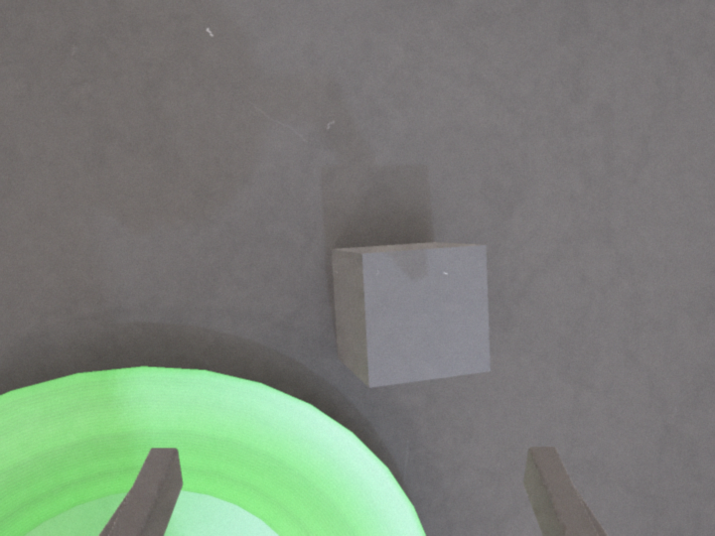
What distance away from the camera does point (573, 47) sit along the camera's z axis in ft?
0.852

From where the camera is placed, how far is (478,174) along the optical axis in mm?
251

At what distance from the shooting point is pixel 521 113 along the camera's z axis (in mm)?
255

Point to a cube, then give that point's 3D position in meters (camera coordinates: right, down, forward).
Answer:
[411,311], at (0.019, 0.015, 0.197)

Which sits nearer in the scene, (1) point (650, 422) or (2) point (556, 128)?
(2) point (556, 128)

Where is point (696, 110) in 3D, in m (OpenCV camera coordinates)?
(0.170, -0.079, 0.281)

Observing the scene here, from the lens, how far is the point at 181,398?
0.677 ft

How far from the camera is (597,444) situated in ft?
0.911

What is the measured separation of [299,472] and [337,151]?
132mm

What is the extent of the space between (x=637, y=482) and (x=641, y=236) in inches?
4.93

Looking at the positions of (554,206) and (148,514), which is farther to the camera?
(554,206)

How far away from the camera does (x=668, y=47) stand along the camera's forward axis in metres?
0.274

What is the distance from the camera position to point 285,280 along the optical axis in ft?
0.757

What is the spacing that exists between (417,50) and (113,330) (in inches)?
6.63

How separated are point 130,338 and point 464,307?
0.418 ft

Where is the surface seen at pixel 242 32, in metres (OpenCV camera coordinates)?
(-0.045, -0.092, 0.220)

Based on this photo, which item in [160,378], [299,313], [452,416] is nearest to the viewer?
[160,378]

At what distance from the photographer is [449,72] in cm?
24.4
